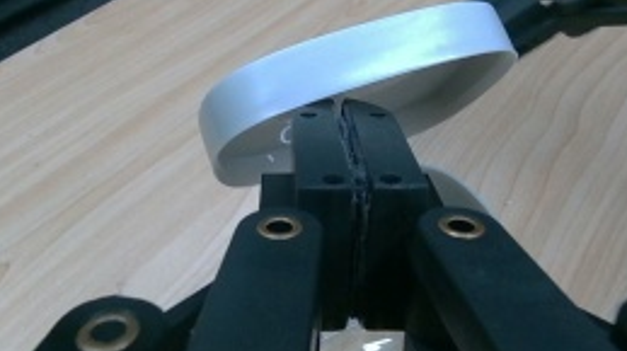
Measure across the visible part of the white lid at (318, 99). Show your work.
True span ≈ 8.0 cm
Edge pixels: (205, 135), (510, 40)
Span in the image = √((510 - 205)² + (135 - 40)²) = 319 px
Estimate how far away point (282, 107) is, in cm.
11.8
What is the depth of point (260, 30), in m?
0.412
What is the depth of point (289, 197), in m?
0.092
